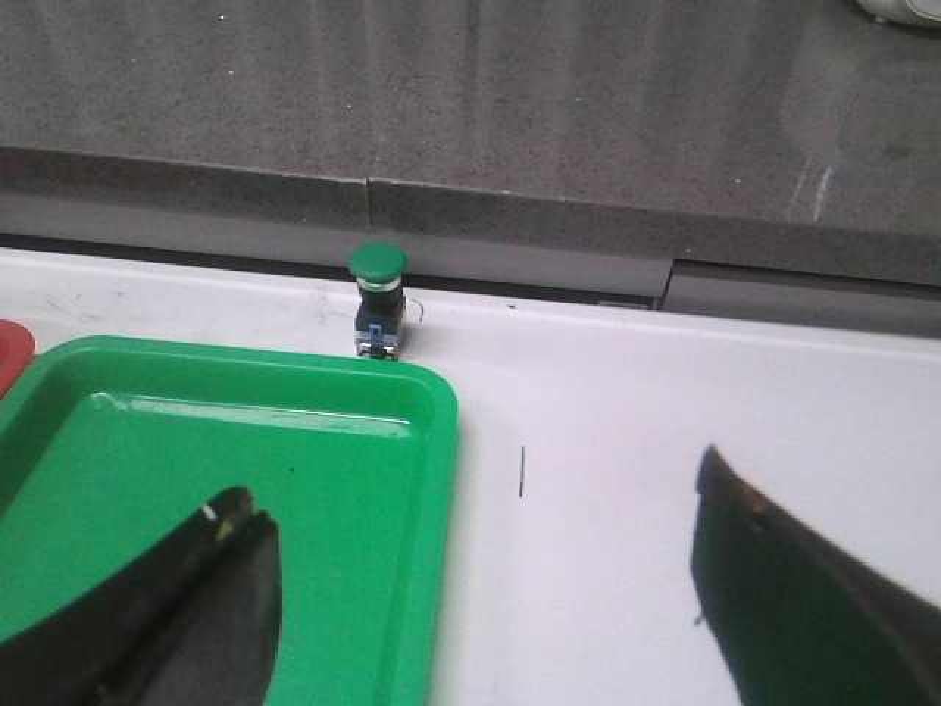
Across, is the green button at (377, 264) bigger than 0.018 m? (Y/N)
Y.
